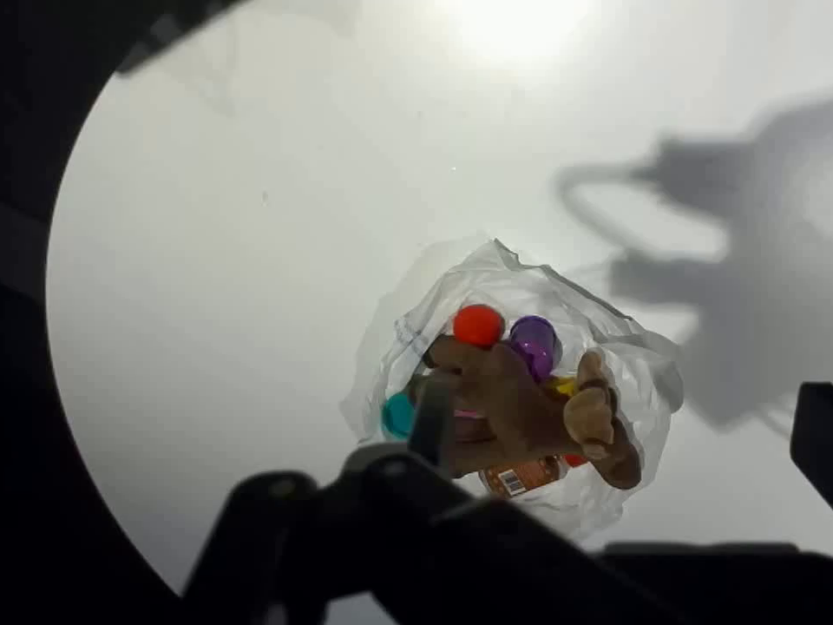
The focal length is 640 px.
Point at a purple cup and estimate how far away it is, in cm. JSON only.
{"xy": [533, 337], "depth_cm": 59.0}
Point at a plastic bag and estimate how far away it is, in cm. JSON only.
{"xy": [575, 504], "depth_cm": 68.3}
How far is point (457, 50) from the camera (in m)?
0.54
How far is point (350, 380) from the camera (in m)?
0.68
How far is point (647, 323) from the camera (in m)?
0.61
